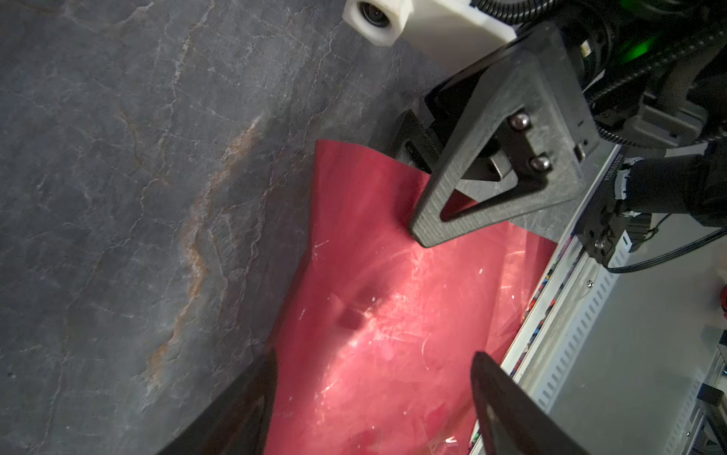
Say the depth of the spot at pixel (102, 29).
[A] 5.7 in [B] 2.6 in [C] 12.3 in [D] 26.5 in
[A]
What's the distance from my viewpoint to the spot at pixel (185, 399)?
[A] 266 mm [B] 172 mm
[B]
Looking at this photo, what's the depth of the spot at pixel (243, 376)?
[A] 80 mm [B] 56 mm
[A]
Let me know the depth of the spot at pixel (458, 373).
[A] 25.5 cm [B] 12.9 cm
[B]
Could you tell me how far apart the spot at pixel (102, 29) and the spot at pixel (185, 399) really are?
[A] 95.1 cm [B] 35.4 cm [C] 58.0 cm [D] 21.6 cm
[D]
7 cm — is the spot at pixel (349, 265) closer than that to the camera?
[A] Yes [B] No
[B]
